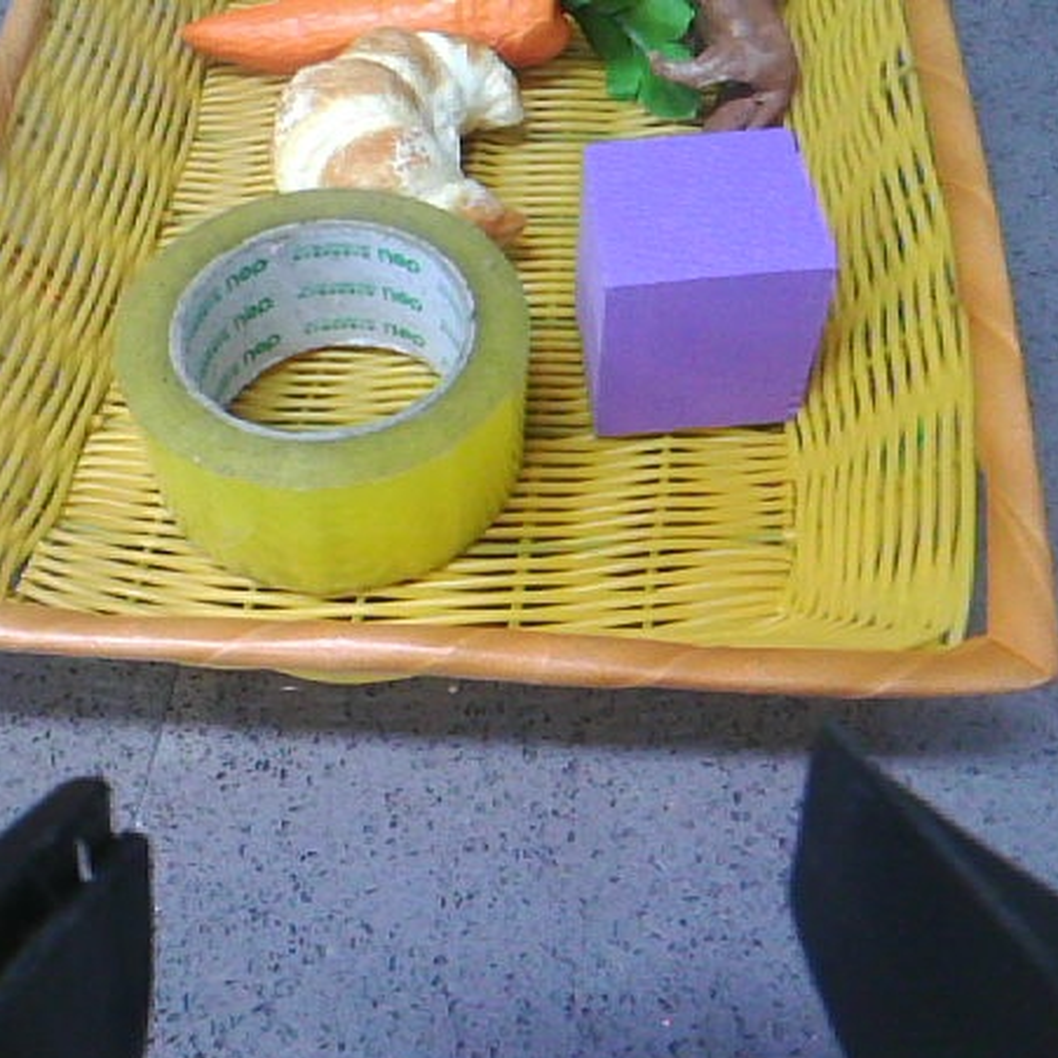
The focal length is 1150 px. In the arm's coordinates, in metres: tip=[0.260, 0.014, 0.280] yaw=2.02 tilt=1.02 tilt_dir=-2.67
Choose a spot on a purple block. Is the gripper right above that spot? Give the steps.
Purple block: pixel (707, 245)
Spot straight below the gripper: below the image
Error right in the image ~ 0.063 m
Error up in the image ~ 0.198 m
Image right, in the arm's axes = (cos(yaw), sin(yaw)) = (cos(2.02), sin(2.02)) = (-0.434, 0.901)
Image up, in the arm's axes = (-sin(yaw), cos(yaw)) = (-0.901, -0.434)
Move = error right * image right + error up * image up = 0.063 * (-0.434, 0.901) + 0.198 * (-0.901, -0.434) = (-0.206, -0.029) m
Target = tip + move = (0.260, 0.014) + (-0.206, -0.029) = (0.054, -0.015) m
Length of the move = sqrt((-0.206)**2 + (-0.029)**2) = 0.208 m
Lined up (within 0.02 m)? 0.208 >= 0.02, so no
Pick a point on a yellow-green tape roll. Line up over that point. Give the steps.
Yellow-green tape roll: pixel (346, 510)
Spot straight below the gripper: below the image
Error right in the image ~ -0.032 m
Error up in the image ~ 0.133 m
Image right, in the arm's axes = (cos(yaw), sin(yaw)) = (cos(2.02), sin(2.02)) = (-0.434, 0.901)
Image up, in the arm's axes = (-sin(yaw), cos(yaw)) = (-0.901, -0.434)
Move = error right * image right + error up * image up = -0.032 * (-0.434, 0.901) + 0.133 * (-0.901, -0.434) = (-0.106, -0.087) m
Target = tip + move = (0.260, 0.014) + (-0.106, -0.087) = (0.154, -0.073) m
Length of the move = sqrt((-0.106)**2 + (-0.087)**2) = 0.137 m
Lined up already (within 0.02 m)? 0.137 >= 0.02, so no
